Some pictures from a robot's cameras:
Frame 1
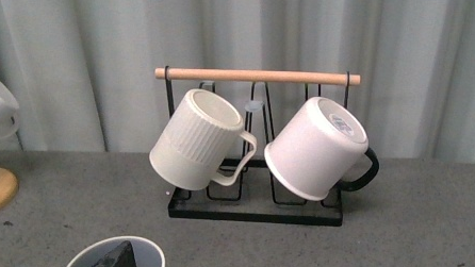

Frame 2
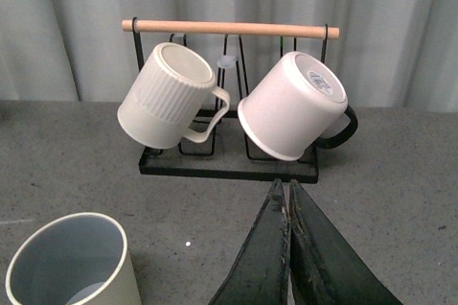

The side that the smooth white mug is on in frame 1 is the right.
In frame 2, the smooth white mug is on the right.
